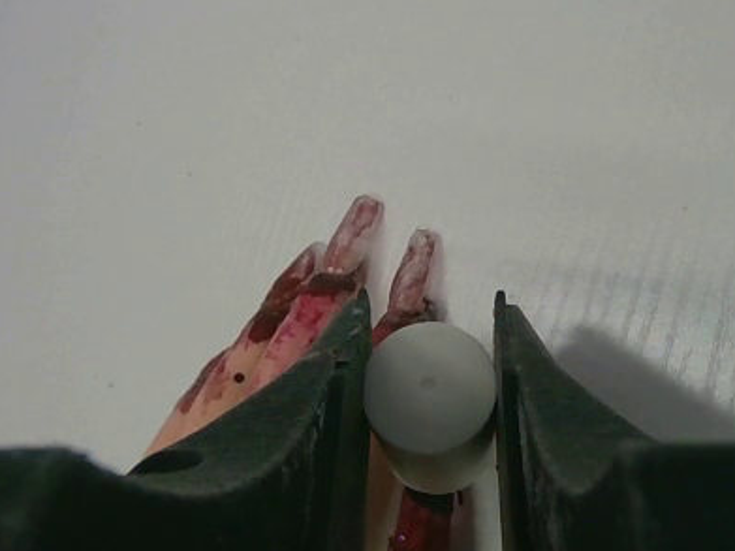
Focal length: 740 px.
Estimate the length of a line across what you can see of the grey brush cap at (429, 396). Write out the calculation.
True size ≈ 3.1 cm
Endpoints: (429, 322), (429, 493)
Size in pixels = 493 - 322 = 171 px
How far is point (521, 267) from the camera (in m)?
0.172
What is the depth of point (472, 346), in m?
0.128
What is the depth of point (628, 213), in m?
0.161
